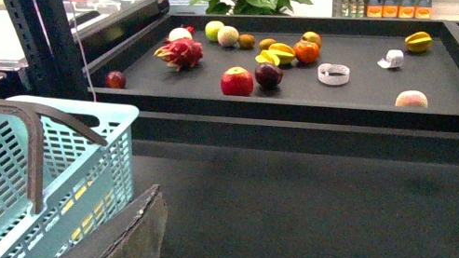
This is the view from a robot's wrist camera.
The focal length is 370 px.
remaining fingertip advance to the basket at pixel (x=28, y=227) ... 20.3 centimetres.
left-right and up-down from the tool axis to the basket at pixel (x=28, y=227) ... Left by 27.8 centimetres, then down by 23.8 centimetres.
